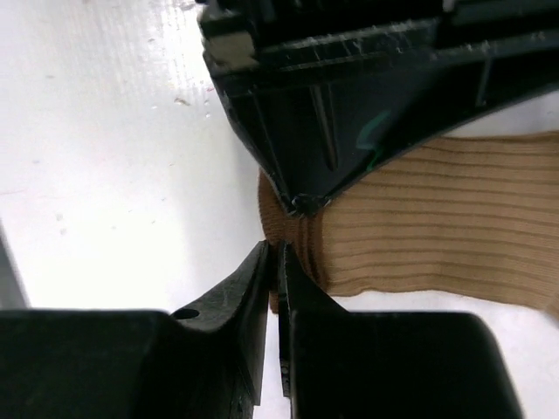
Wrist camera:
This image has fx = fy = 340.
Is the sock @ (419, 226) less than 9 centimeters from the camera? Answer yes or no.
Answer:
no
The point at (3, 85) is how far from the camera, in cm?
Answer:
roughly 16.1 centimeters
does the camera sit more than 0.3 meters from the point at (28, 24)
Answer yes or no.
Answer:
no
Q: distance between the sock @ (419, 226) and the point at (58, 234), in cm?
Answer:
roughly 18.3 centimeters
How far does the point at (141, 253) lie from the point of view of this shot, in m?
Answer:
roughly 0.180 meters
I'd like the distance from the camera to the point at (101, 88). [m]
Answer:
roughly 0.159 meters
